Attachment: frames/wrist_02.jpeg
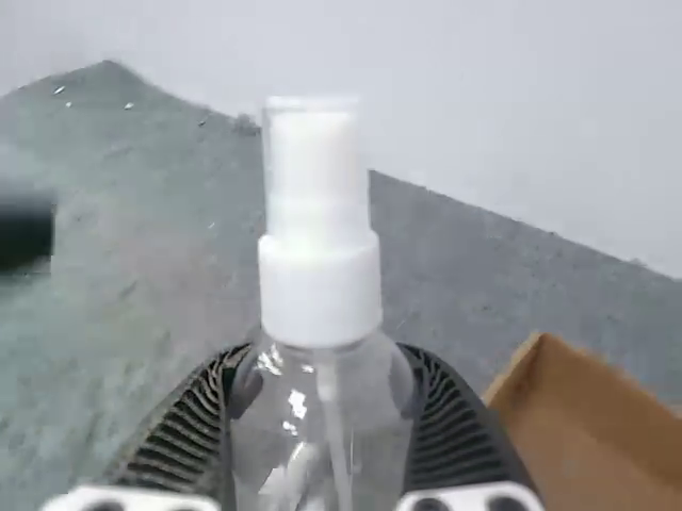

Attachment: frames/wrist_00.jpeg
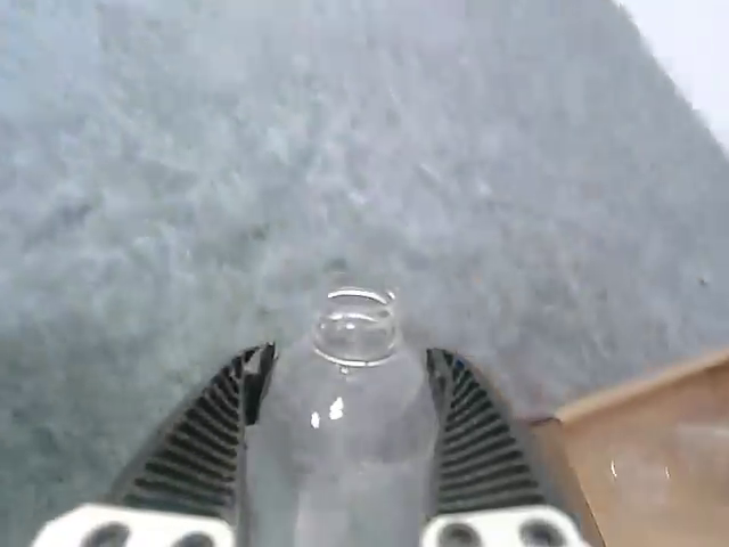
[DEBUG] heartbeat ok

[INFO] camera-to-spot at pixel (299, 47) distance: 360 millimetres.
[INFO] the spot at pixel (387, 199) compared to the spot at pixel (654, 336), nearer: The spot at pixel (387, 199).
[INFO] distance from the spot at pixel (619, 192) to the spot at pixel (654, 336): 120 millimetres.
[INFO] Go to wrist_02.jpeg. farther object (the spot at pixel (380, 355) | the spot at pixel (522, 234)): The spot at pixel (522, 234).
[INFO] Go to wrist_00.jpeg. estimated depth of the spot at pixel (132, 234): 258 millimetres.
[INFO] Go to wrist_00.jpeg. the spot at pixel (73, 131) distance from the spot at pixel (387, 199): 176 millimetres.
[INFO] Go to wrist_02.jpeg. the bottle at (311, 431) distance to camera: 99 millimetres.
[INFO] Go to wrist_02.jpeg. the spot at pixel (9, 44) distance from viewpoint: 812 millimetres.
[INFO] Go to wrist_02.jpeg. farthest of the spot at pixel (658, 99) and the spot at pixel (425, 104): The spot at pixel (425, 104).
